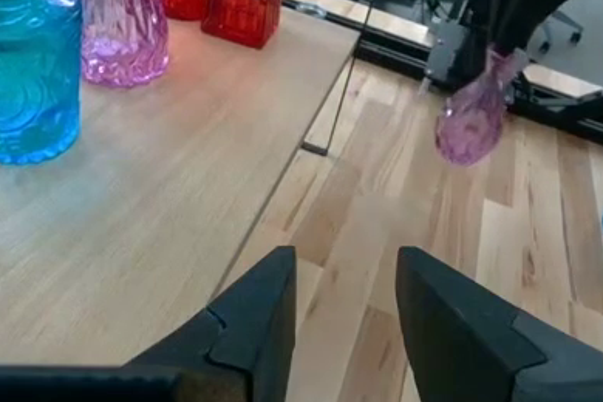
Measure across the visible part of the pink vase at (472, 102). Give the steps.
True size ≈ 4.6 cm
Opposite edges: (454, 96), (503, 113)
Size in the image = √((503 − 454)² + (113 − 96)²) = 52 px
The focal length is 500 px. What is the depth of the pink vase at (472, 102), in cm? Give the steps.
Depth = focal length × true size / size in the image = 500 × 4.6 / 52 = 44.2 cm
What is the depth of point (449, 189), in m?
0.548
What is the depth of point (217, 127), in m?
0.315
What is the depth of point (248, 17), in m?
0.381
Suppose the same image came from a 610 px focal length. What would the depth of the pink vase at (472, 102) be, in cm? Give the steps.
Depth = focal length × true size / size in the image = 610 × 4.6 / 52 = 54.0 cm
